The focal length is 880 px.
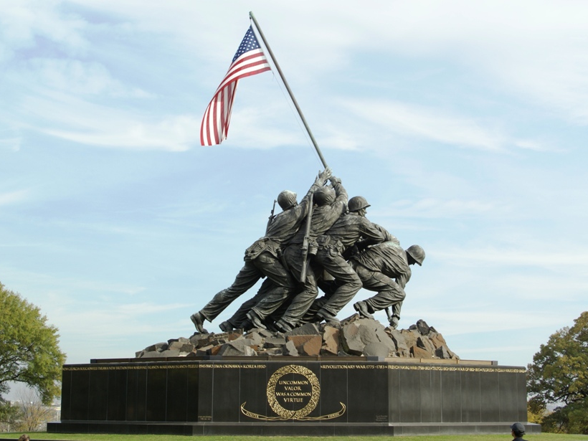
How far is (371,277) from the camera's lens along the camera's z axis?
72.7ft

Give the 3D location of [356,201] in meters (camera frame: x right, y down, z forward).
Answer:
(1.61, -0.48, 22.61)

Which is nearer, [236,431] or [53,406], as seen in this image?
[236,431]

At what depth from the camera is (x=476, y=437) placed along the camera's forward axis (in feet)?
61.2

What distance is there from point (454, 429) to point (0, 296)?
90.1 ft

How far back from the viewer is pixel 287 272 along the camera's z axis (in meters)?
21.8

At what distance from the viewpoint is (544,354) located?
41.7m

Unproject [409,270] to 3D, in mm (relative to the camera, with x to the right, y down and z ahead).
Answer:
(2971, 1296, 22721)

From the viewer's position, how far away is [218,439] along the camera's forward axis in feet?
56.9

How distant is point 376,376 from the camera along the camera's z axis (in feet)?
60.8

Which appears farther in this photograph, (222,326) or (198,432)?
(222,326)

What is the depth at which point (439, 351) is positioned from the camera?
21112 mm

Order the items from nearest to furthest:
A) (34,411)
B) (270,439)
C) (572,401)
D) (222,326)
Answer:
1. (270,439)
2. (222,326)
3. (572,401)
4. (34,411)

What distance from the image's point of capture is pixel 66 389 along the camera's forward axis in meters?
20.9

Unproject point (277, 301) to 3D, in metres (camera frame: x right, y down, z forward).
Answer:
(-0.42, 2.01, 21.81)

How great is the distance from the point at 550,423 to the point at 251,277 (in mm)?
24599

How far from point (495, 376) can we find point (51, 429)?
34.3ft

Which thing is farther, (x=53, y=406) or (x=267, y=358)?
(x=53, y=406)

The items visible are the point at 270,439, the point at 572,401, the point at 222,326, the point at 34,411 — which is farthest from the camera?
the point at 34,411

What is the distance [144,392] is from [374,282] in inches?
254

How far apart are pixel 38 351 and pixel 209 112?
71.5 feet

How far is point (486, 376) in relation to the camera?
20363 millimetres

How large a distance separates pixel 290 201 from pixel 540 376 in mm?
23872
